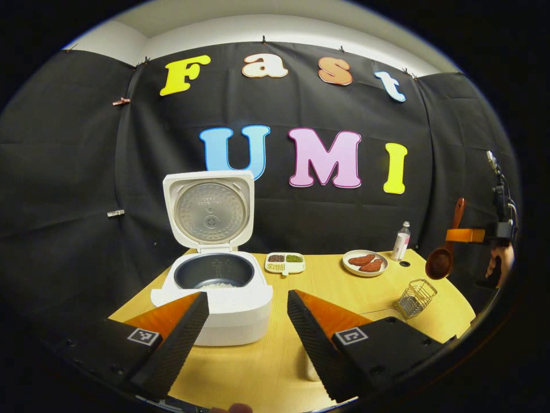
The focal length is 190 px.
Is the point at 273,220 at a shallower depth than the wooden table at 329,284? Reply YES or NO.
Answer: NO
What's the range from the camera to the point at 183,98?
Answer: Around 27.2 in.
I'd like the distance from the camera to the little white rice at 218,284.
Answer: Roughly 18.9 in from the viewpoint.
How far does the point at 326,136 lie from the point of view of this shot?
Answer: Estimated at 30.0 in.
